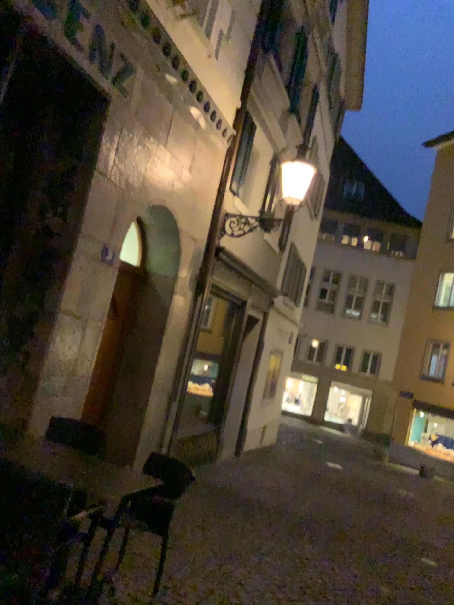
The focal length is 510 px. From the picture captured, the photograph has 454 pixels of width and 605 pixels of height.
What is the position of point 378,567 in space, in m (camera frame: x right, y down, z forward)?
(1.32, 2.35, 4.39)

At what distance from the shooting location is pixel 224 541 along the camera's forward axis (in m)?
4.49

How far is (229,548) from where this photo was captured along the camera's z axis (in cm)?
430

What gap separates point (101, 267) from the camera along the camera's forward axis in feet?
15.2

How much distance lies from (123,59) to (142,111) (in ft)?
1.69

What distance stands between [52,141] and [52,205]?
0.58 metres

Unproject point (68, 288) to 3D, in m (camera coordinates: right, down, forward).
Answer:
(-1.32, -0.06, 4.24)

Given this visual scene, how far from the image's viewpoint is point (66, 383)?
14.6 feet

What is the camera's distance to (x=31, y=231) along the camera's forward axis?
4.28 m

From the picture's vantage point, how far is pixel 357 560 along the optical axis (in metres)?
4.48

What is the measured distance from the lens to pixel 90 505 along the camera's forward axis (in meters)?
2.83

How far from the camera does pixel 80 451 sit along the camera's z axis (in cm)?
368

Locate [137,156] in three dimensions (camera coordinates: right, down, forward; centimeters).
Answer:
(-86, -136, 490)

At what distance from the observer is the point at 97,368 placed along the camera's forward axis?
4.85 metres
